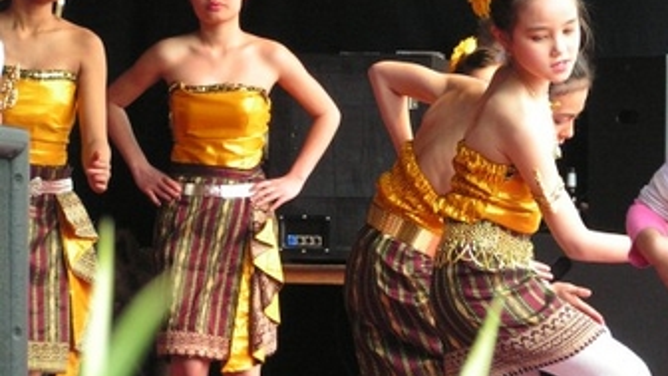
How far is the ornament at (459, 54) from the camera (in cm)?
645.0
